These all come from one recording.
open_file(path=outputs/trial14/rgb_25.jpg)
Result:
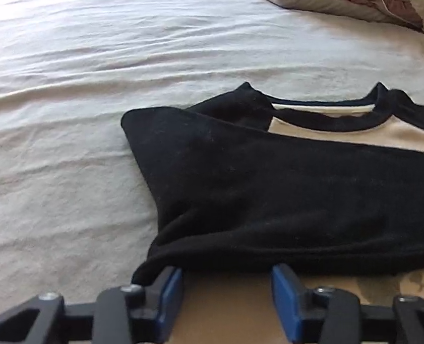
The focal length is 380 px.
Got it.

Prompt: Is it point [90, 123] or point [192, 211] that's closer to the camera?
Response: Point [192, 211].

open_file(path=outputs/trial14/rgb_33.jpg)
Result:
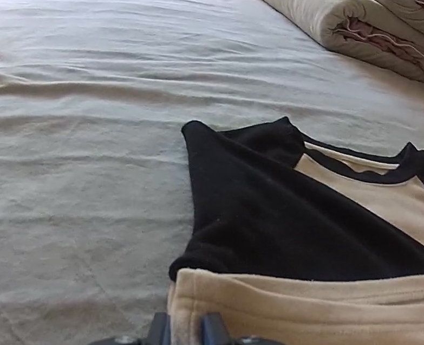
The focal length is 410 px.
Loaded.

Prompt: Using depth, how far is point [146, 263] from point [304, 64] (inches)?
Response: 19 in.

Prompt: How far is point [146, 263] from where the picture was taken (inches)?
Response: 8 in.

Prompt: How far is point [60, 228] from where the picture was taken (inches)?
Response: 8 in.

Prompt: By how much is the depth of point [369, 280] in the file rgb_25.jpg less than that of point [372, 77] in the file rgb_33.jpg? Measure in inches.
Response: 19 in.

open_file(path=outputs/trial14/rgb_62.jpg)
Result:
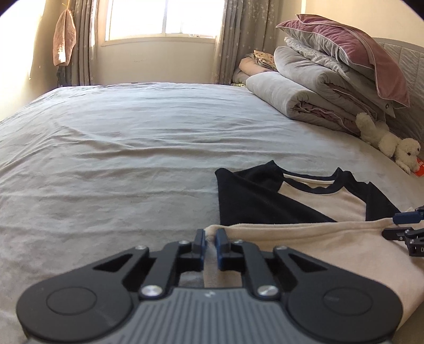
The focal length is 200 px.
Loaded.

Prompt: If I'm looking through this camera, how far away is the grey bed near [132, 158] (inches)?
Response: 12 in.

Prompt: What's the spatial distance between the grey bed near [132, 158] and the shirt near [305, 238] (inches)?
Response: 11 in.

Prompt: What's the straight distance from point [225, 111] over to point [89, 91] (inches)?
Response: 34 in.

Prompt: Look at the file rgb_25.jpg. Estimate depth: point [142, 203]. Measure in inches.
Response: 8 in.

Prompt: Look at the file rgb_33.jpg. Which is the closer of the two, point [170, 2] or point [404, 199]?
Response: Point [404, 199].

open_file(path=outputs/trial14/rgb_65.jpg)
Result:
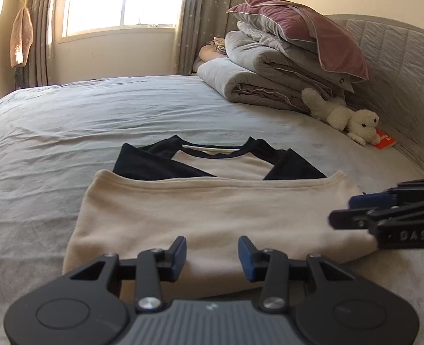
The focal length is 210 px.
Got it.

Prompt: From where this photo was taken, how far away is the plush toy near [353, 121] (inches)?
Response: 24 in.

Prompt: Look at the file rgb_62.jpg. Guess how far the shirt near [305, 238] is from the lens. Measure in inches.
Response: 7 in.

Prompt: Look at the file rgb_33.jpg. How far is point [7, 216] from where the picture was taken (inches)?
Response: 8 in.

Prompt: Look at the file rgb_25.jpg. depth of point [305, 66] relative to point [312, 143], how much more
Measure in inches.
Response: 6 in.

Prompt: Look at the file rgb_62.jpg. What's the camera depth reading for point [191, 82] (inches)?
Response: 83 in.

